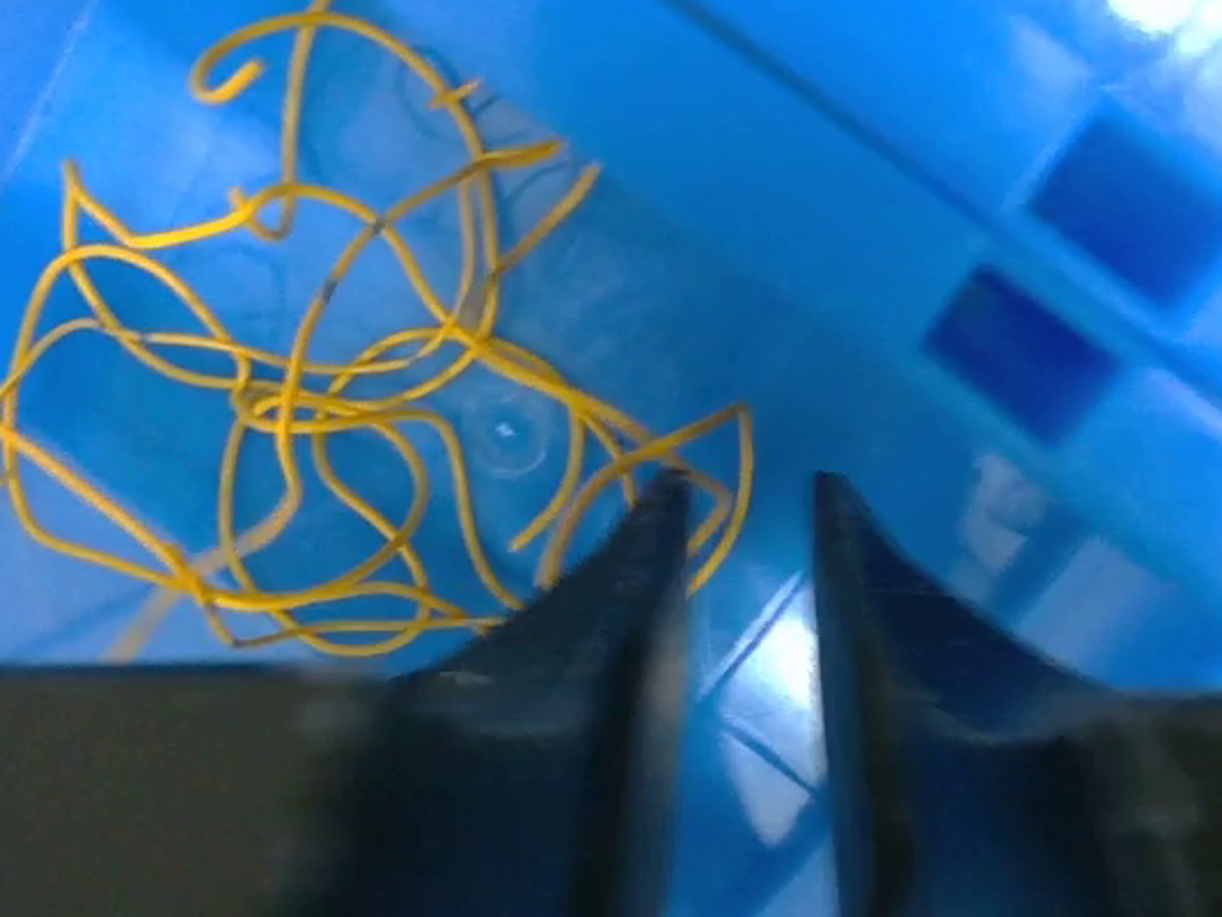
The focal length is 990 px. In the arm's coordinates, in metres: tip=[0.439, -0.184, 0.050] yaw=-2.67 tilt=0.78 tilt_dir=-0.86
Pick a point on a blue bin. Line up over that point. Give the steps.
Blue bin: at (1142, 134)
Spot straight below the gripper: (784, 461)
Offset right in the picture ≈ 0.042 m
Offset up in the picture ≈ 0.043 m
Picture right, in the arm's axes = (cos(yaw), sin(yaw)) = (cos(-2.67), sin(-2.67)) = (-0.891, -0.454)
Picture up, in the arm's axes = (-sin(yaw), cos(yaw)) = (0.454, -0.891)
Move = offset right * picture right + offset up * picture up = 0.042 * (-0.891, -0.454) + 0.043 * (0.454, -0.891) = (-0.018, -0.057) m
Target = tip + move = (0.439, -0.184) + (-0.018, -0.057) = (0.421, -0.241) m
Distance to move = sqrt((-0.018)^2 + (-0.057)^2) = 0.060 m
Lined up to begin with (within 0.02 m)? 0.060 >= 0.02, so no
